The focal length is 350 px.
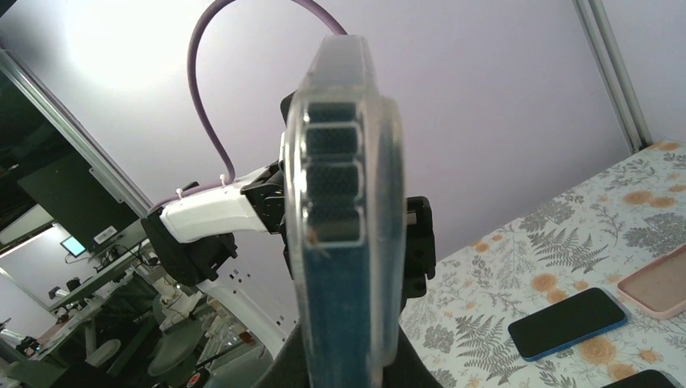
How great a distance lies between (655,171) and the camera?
644mm

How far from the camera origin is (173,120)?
75.3cm

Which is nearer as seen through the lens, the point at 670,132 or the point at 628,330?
the point at 628,330

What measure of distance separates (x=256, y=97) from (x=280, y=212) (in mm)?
472

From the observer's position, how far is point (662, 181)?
2.019 feet

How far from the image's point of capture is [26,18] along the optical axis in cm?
67.7

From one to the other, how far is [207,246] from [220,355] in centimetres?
69.2

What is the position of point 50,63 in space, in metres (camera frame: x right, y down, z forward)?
(-0.606, -0.276, 0.709)

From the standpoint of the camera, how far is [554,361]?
0.47 metres

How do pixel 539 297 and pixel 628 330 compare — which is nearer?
pixel 628 330

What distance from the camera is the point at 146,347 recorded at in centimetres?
310.8

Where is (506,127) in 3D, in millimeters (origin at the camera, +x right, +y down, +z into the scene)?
(356, -153, 759)

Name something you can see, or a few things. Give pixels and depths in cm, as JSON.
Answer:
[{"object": "blue-edged phone", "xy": [570, 323], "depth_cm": 49.2}, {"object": "pink case", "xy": [659, 283], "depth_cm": 47.3}]

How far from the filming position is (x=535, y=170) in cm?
79.3

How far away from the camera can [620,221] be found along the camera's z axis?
1.962 feet

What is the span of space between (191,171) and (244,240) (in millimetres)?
206

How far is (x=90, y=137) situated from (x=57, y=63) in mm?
156
